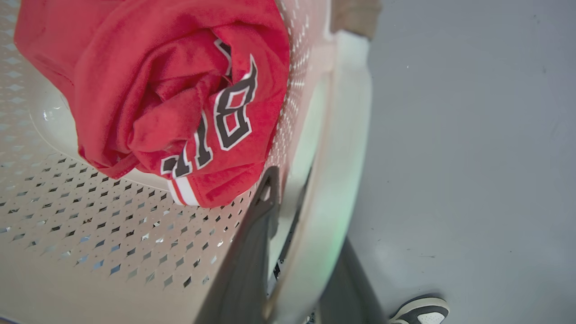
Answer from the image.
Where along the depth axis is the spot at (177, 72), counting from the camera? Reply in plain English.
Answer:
The depth is 13.4 cm.
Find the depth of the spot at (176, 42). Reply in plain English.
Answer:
I'd say 12.7 cm.
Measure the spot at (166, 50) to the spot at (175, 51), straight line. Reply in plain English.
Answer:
It's about 0.5 cm.
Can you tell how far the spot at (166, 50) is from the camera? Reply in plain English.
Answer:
Somewhere near 12.5 cm.
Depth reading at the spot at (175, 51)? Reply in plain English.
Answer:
That's 12.9 cm.
